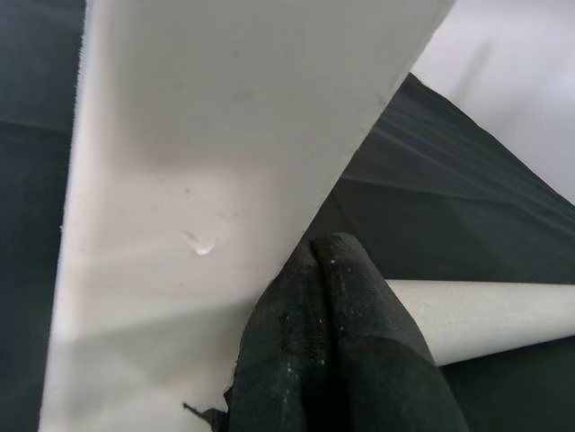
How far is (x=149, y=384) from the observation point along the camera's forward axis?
0.085 metres

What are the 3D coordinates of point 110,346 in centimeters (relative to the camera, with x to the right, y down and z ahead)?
(-3.9, 2.8, 7.7)

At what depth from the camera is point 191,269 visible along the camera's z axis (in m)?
0.070

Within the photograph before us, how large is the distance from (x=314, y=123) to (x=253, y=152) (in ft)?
0.037

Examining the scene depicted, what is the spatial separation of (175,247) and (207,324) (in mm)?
22

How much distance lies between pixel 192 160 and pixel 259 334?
0.108 ft

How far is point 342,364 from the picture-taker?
6.0cm

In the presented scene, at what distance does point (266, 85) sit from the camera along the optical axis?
0.059 meters

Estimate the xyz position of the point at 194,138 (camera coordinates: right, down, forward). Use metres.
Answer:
(-0.016, -0.013, 0.060)

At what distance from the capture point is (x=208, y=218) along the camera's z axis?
65 mm

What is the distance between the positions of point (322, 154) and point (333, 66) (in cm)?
1.5

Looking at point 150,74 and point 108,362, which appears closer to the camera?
point 150,74

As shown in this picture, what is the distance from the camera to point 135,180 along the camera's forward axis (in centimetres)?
6.0

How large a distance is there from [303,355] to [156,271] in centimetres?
3.1

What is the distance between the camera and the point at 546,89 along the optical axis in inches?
33.20

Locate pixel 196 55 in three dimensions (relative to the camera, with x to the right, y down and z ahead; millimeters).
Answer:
(-15, -25, 58)

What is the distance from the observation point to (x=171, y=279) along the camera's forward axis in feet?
0.232

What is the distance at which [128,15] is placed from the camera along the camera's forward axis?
52mm

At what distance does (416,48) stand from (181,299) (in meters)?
0.063
